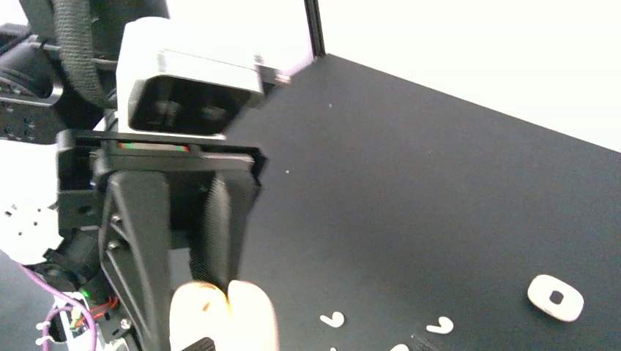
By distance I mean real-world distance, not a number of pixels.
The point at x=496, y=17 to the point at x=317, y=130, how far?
395 mm
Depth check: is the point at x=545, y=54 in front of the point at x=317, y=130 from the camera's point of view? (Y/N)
Y
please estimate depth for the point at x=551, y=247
447 mm
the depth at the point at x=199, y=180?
151 mm
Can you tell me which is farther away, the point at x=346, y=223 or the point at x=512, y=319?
the point at x=346, y=223
